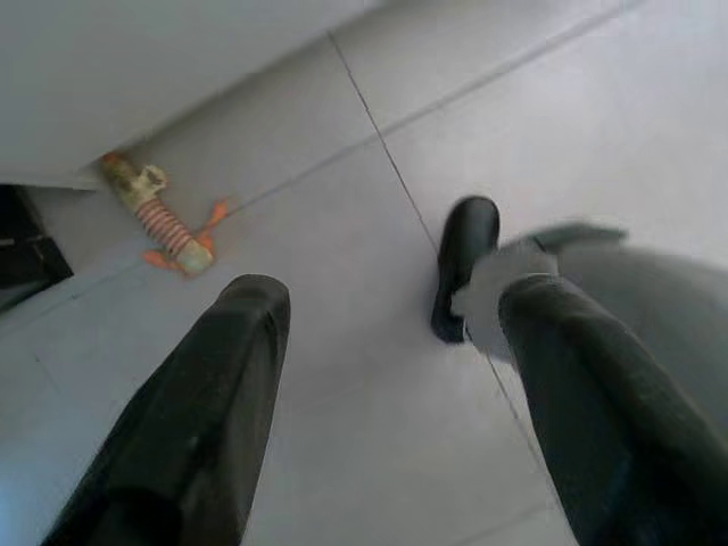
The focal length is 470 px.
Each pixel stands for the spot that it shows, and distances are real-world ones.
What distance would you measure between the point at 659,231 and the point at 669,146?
0.103 meters

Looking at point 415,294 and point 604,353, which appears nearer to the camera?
point 604,353

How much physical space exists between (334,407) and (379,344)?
107 mm

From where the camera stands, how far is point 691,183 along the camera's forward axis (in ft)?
1.834

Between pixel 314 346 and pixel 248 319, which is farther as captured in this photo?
pixel 314 346

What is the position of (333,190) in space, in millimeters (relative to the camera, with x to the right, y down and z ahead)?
(-43, -103, 590)

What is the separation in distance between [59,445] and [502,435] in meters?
0.620

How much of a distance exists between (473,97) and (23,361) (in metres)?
0.697

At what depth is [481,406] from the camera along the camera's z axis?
0.613 m

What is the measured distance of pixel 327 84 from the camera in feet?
1.874

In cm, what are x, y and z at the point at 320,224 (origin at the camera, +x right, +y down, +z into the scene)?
(-6.1, -6.1, 59.7)

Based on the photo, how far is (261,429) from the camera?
7.6 cm

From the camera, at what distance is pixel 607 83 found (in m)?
0.550

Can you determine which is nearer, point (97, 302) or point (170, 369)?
point (170, 369)

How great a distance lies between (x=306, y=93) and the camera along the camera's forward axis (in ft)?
1.885

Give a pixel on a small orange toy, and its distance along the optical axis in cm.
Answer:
[160,216], 58.3 cm

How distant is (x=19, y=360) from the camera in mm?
639

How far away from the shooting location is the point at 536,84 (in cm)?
55.5
